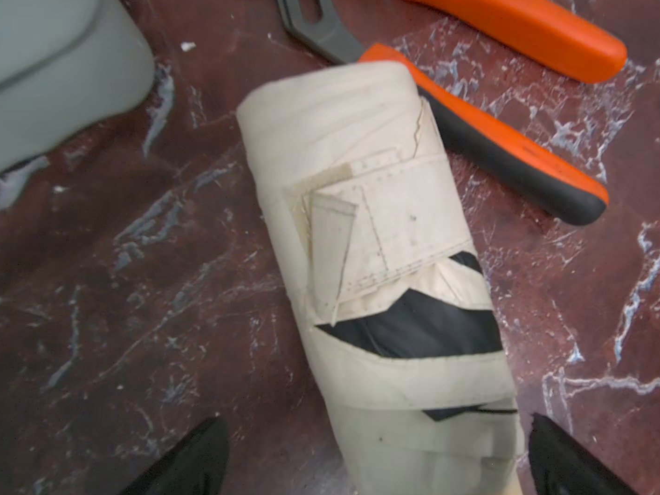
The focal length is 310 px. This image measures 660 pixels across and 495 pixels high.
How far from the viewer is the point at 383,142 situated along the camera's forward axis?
9.5cm

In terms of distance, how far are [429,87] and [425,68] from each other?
0.025 m

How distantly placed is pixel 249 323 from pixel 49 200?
9.2 cm

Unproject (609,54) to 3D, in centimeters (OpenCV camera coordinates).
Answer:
(11.4, -7.4, 11.4)

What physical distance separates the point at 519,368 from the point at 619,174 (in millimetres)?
96

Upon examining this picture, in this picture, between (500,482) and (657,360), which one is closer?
(500,482)

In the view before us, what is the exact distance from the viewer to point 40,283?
140mm

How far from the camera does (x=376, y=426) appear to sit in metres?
0.093

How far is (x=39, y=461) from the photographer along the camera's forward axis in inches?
5.28

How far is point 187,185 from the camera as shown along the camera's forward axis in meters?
0.140

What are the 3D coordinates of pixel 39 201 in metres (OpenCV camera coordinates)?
(-0.113, -0.017, 0.143)

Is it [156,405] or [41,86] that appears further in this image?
[156,405]

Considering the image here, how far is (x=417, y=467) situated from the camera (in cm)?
9.4

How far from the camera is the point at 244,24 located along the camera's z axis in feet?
0.475

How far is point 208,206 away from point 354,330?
0.083m

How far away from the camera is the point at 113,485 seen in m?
0.131

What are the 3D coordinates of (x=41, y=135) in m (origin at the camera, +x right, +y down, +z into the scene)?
(-0.100, -0.037, 0.128)

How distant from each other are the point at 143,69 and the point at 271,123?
0.065 meters

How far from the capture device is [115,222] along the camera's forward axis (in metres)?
0.141

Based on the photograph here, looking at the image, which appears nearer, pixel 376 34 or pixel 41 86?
pixel 41 86

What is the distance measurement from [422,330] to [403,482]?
46mm
